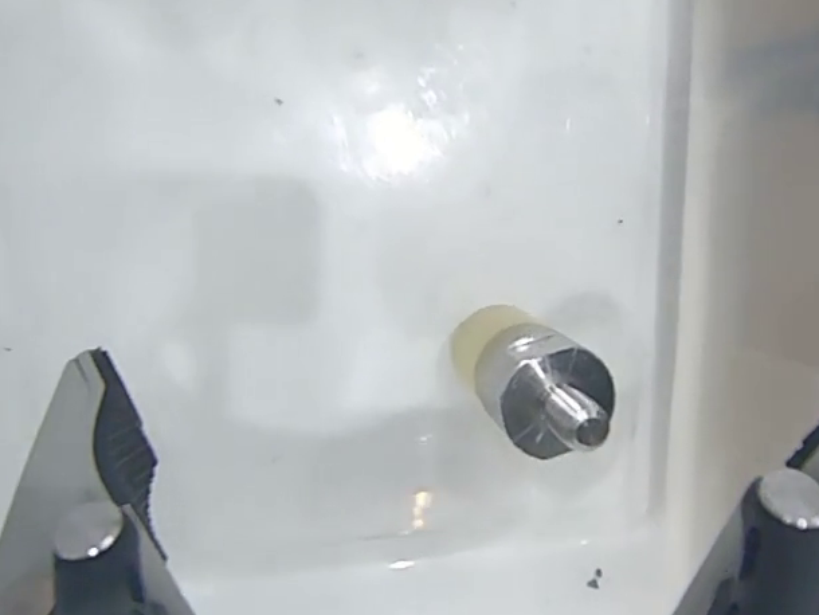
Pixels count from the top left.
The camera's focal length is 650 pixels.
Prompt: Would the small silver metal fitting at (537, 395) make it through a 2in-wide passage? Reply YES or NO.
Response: YES

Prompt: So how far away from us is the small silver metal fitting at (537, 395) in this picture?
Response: 5.1in

